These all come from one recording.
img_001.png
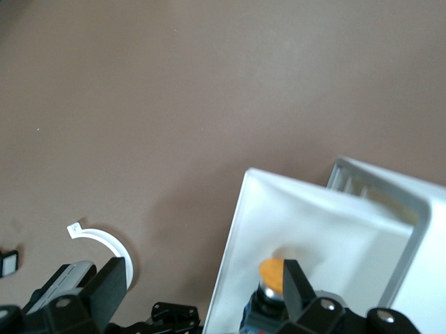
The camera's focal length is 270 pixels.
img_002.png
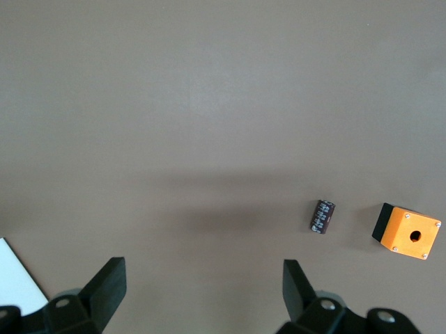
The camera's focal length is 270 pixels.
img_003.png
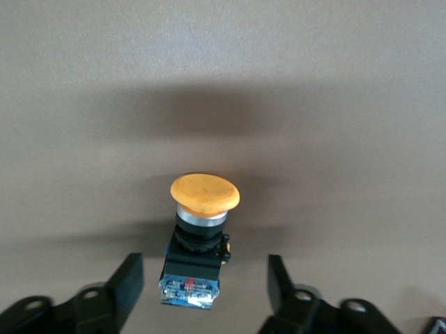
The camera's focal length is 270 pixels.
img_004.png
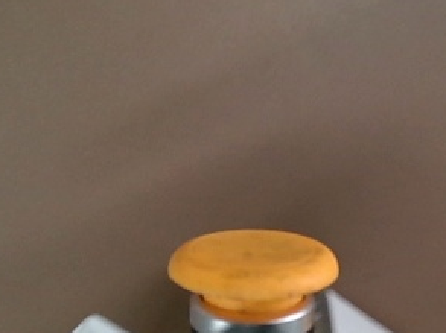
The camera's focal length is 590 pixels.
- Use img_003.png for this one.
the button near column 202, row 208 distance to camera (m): 0.142
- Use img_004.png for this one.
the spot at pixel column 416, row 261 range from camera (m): 0.479
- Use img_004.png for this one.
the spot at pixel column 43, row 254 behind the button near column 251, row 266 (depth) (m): 0.376
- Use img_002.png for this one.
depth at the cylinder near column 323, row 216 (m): 0.516
